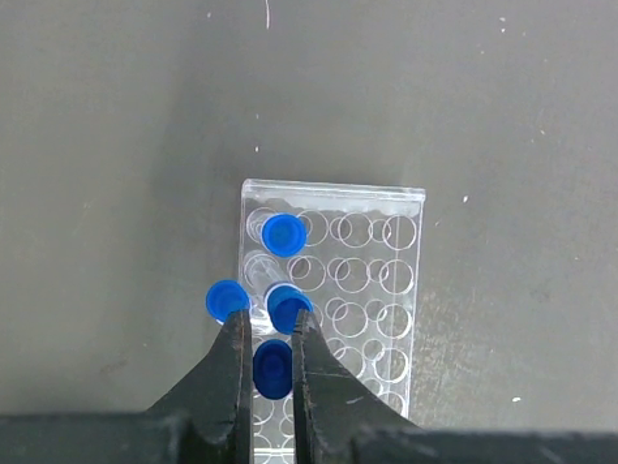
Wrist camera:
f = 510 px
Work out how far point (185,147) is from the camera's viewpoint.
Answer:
Estimated at 23.3 centimetres.
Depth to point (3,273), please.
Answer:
Roughly 21.9 centimetres from the viewpoint.
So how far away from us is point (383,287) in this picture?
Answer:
Roughly 25.0 centimetres.
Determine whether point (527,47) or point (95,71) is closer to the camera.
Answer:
Point (95,71), it seems.
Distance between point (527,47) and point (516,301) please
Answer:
It comes to 12.6 centimetres.
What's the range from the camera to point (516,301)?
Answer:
About 26.3 centimetres from the camera.
